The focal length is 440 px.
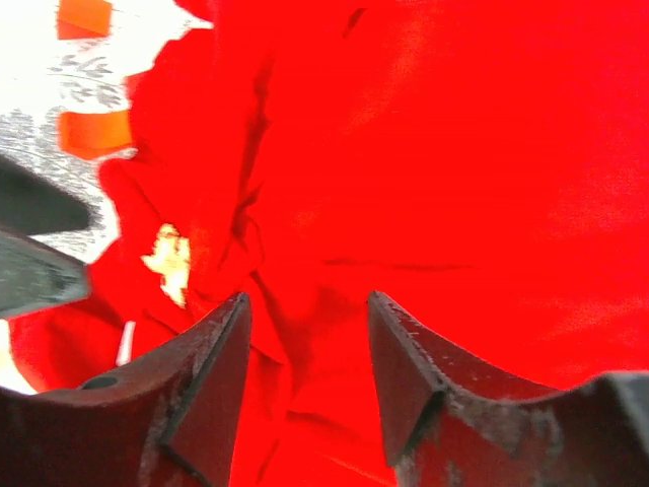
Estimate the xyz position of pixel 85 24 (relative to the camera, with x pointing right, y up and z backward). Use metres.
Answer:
(-0.175, 0.160, -0.315)

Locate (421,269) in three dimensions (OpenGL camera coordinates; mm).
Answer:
(50, -14, -231)

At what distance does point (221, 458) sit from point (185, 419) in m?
0.03

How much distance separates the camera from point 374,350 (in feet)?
0.43

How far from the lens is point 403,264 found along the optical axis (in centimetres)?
23.4

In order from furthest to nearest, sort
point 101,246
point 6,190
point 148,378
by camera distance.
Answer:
point 101,246 > point 6,190 > point 148,378

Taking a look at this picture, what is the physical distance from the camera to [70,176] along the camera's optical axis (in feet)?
0.99

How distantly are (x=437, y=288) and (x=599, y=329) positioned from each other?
0.07 metres

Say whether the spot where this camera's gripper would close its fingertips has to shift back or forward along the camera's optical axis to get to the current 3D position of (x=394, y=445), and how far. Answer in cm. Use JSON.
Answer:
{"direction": "back", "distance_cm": 4.8}

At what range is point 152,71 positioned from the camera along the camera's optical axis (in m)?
0.27

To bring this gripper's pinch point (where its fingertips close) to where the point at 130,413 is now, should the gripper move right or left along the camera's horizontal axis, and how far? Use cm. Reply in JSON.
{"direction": "left", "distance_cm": 1.8}

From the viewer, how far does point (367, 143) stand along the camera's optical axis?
249 mm

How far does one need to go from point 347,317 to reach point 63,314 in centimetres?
16.5

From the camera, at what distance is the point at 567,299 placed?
8.27 inches

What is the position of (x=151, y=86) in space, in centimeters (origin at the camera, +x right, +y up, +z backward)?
(-10.7, 9.7, -26.8)

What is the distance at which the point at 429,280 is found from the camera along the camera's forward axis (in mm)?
228

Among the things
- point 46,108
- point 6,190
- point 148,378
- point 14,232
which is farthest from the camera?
point 46,108

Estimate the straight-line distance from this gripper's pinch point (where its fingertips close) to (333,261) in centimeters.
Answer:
9.6

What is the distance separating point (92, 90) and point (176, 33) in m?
0.07

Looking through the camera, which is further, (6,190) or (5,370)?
(5,370)

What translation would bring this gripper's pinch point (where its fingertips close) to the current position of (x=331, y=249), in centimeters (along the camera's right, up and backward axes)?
(0.9, 1.7, -9.7)

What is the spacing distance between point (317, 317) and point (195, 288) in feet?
0.24

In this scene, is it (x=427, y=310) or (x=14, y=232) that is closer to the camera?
(x=14, y=232)

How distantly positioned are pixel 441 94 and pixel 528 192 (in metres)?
0.07

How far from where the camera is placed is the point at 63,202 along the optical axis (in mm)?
216

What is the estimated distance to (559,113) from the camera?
226 mm

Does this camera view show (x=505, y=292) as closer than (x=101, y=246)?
Yes
